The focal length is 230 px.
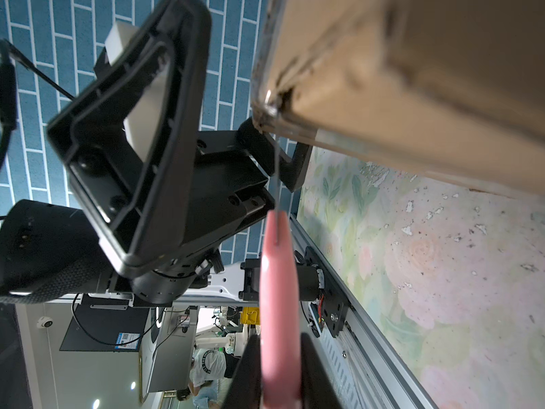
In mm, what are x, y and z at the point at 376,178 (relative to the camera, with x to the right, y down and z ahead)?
(145, -34, 321)

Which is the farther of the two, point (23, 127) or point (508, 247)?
point (23, 127)

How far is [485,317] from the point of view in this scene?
0.17 meters

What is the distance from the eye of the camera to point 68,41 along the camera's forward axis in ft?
1.79

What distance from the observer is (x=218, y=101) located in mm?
630

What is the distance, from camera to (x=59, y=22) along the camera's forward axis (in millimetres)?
536

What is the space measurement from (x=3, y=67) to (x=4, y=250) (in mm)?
84

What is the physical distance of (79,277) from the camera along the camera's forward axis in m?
0.14

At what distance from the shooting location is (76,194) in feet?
0.28

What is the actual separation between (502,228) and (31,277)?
30.4cm

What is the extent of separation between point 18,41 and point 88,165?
2.422 ft

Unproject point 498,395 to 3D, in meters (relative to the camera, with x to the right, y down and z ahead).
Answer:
(0.160, 0.126, 0.154)

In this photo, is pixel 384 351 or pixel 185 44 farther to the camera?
pixel 384 351

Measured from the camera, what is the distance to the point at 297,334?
68 millimetres

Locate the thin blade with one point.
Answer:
(277,169)

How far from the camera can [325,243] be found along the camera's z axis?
1.511 feet

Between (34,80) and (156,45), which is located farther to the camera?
(34,80)

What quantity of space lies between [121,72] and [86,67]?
26.61 inches
